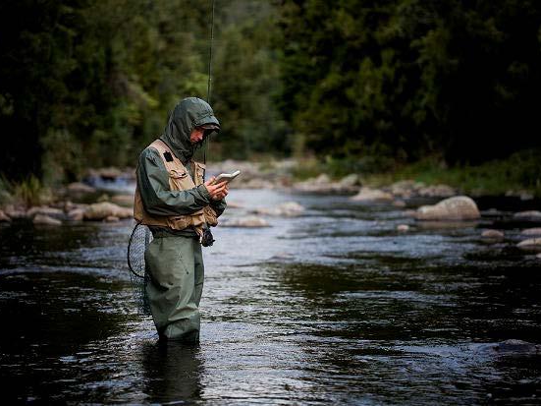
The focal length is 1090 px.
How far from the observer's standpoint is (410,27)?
44749 millimetres

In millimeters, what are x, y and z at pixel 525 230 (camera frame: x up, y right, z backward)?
(-529, 4911, -21083)

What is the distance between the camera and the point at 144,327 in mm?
10254

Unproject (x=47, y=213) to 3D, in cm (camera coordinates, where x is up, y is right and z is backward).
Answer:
(-27, -550, -2693)

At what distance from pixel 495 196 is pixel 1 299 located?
79.0 ft

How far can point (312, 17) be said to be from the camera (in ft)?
195

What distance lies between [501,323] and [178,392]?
4248 mm

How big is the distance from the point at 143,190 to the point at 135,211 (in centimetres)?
26

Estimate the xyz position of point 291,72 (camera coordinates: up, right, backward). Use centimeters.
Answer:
(809, 128, -6777)

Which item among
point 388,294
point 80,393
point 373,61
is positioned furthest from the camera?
point 373,61

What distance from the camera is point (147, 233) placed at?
9.51 meters

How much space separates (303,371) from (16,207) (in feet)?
66.1

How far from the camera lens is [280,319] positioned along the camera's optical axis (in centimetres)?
1088

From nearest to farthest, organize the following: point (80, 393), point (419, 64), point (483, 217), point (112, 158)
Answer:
1. point (80, 393)
2. point (483, 217)
3. point (419, 64)
4. point (112, 158)

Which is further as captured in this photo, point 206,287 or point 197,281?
point 206,287

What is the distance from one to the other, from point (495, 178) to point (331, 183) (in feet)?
49.8

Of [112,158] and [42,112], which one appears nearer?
[42,112]

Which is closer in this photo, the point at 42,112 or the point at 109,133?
the point at 42,112

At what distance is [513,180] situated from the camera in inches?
1401

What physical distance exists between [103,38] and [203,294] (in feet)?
101

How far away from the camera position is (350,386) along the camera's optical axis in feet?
24.6

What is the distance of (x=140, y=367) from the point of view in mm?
8147

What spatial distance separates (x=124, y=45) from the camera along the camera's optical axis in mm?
49091
